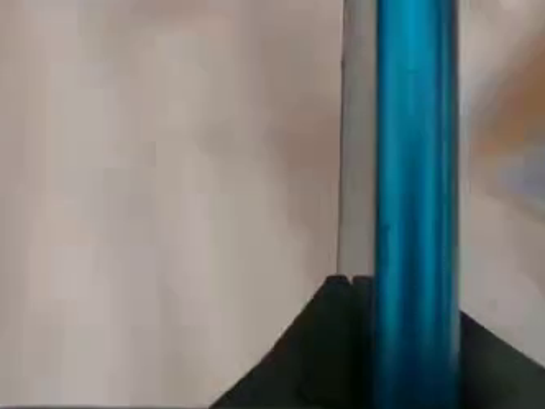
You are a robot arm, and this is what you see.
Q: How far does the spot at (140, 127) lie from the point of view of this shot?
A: 27.1 cm
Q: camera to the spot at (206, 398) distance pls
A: 22.5 cm
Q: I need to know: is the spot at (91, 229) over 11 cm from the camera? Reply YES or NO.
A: YES
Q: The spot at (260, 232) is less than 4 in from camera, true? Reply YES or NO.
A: NO
